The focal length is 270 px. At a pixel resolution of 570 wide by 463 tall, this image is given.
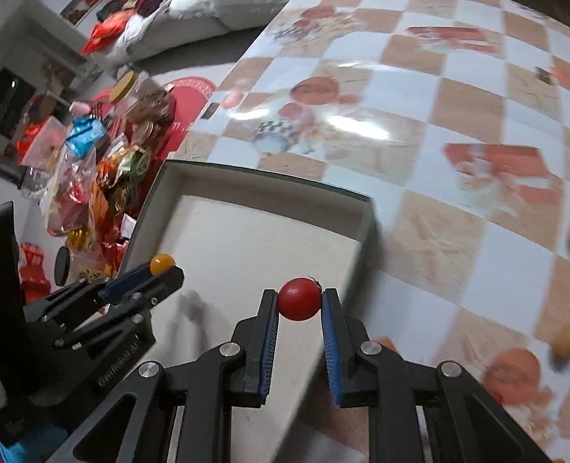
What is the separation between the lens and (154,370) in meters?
0.062

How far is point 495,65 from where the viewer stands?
0.165 meters

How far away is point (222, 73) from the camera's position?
1.220m

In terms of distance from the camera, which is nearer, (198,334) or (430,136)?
(430,136)

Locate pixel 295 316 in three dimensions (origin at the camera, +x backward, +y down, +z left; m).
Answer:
(-0.116, 0.038, -0.005)

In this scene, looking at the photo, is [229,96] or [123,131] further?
[123,131]

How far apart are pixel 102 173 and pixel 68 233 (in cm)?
22.5

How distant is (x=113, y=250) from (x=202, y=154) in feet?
1.425

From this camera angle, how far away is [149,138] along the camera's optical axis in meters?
0.605

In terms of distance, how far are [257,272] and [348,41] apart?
10.60 inches

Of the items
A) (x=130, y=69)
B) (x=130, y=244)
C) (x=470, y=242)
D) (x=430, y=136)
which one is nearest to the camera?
(x=470, y=242)

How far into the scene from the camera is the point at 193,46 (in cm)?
148.3

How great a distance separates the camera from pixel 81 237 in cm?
60.1

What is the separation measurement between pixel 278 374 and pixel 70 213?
71.2 cm

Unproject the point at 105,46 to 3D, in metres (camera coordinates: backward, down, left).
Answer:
(-1.486, -1.573, 1.570)

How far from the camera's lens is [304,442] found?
0.157m

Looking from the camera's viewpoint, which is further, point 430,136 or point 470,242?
point 430,136

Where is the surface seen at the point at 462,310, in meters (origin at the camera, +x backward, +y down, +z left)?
(-0.142, 0.052, -0.116)

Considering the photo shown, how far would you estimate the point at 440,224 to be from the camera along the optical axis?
0.536ft

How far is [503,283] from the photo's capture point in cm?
13.3

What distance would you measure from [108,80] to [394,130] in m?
3.658

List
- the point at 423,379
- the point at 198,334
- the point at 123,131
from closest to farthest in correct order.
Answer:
the point at 423,379 < the point at 198,334 < the point at 123,131

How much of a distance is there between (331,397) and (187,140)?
30.8cm
